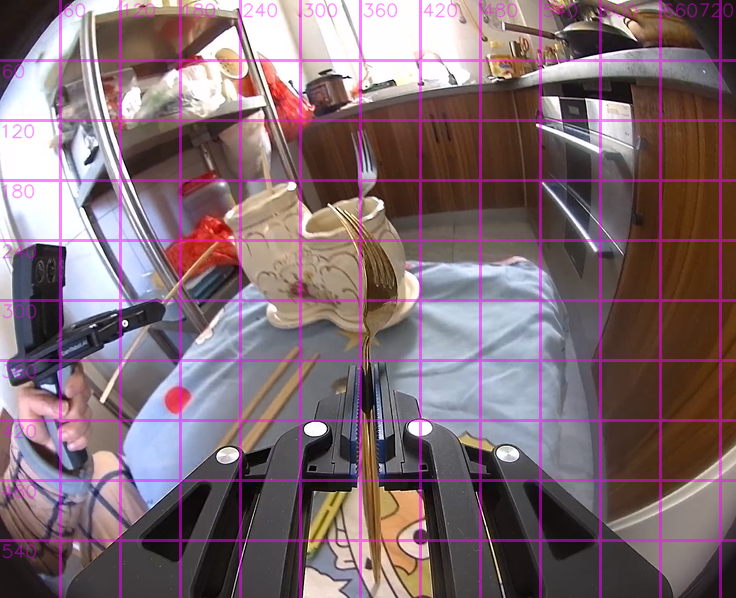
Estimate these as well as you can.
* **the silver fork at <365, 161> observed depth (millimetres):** 258
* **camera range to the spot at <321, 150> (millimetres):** 1454
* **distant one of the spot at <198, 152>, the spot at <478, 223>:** spot at <478, 223>
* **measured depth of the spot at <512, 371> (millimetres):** 203
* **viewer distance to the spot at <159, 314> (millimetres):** 201
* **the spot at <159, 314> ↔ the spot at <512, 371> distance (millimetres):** 304
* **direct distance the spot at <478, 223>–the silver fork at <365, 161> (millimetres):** 1427
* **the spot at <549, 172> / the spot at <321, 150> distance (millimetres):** 1210
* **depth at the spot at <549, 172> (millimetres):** 784
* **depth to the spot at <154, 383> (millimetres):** 720
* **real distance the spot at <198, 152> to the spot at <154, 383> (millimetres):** 861
